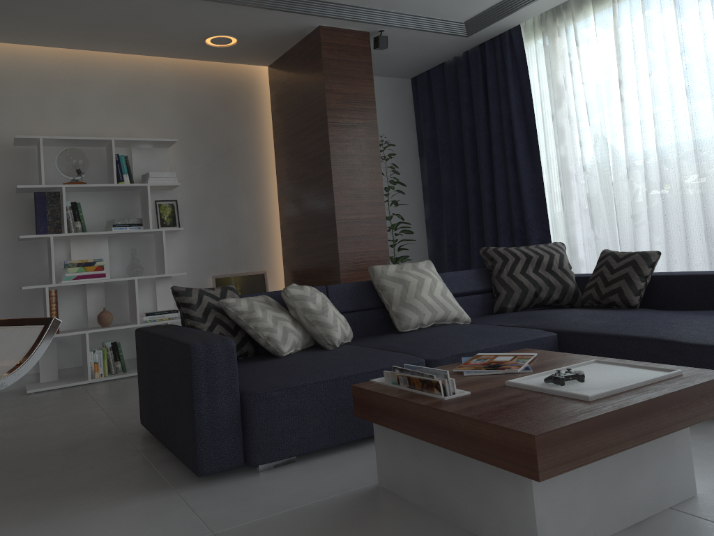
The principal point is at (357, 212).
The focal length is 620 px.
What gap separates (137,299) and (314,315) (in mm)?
2218

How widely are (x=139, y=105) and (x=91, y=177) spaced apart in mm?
725

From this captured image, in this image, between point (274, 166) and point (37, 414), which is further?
point (274, 166)

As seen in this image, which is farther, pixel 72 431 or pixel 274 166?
pixel 274 166

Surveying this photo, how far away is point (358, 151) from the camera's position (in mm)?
4812

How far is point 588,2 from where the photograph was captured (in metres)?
4.66

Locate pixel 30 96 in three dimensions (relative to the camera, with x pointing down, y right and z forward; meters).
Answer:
(-0.89, -2.51, 4.74)

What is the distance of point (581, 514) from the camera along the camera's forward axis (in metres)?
1.52

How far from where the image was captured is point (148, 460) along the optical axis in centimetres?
253

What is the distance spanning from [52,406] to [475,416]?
3202mm

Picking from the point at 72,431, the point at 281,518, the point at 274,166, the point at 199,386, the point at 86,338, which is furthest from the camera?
the point at 274,166

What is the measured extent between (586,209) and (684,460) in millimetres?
3214

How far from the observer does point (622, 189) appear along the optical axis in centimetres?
448

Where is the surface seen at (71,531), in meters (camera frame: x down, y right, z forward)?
(0.97, -0.87, 1.88)

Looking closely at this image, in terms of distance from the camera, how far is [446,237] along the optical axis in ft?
19.8

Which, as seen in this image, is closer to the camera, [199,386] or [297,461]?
[199,386]

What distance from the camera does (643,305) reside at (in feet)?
11.9

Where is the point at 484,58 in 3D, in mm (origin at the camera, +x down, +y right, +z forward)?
(-1397, 1155, 5592)

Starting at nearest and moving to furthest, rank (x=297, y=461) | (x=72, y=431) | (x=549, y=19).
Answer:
(x=297, y=461) < (x=72, y=431) < (x=549, y=19)

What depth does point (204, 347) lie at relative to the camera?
2.22 meters

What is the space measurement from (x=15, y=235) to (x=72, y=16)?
167 centimetres

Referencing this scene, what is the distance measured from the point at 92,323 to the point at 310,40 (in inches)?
110

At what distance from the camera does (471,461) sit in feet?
5.35
